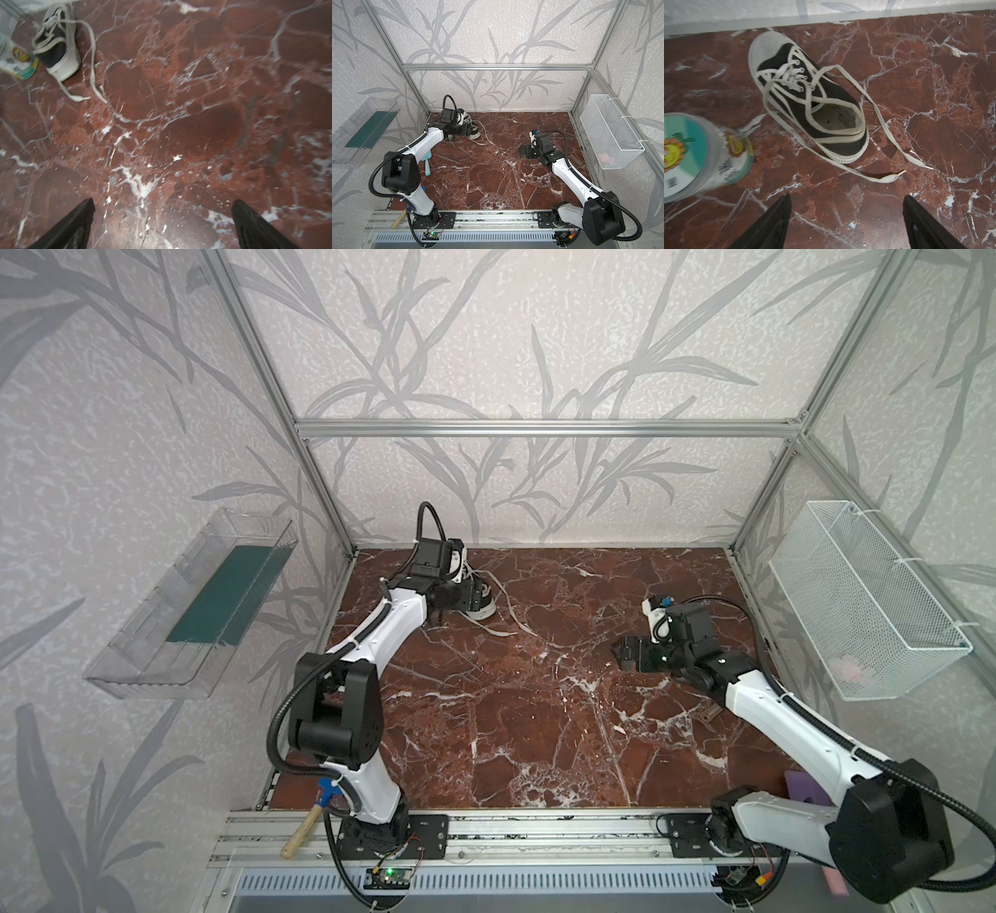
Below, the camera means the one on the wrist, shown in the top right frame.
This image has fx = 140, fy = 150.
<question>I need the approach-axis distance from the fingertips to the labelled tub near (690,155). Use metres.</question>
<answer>I'd say 0.05 m.</answer>
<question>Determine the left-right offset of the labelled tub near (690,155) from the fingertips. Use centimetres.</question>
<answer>That's 16 cm to the left.</answer>
